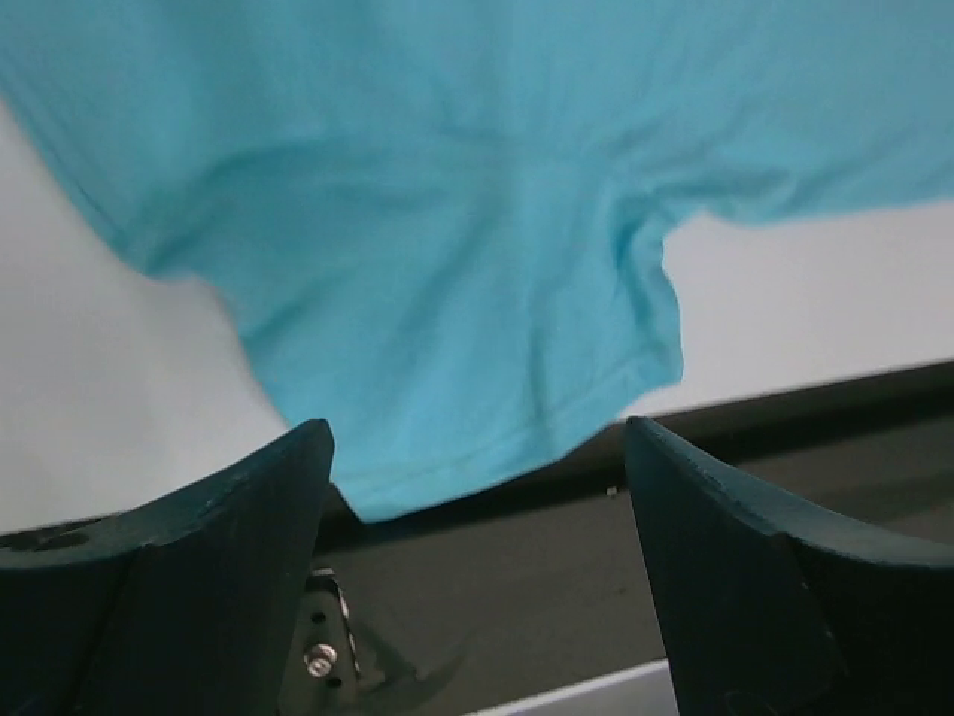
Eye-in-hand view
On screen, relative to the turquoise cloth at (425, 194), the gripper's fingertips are lower.
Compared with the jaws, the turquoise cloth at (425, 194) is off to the left.
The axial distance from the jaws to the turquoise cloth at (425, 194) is 99 mm.
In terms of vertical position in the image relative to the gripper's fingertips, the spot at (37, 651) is further down.
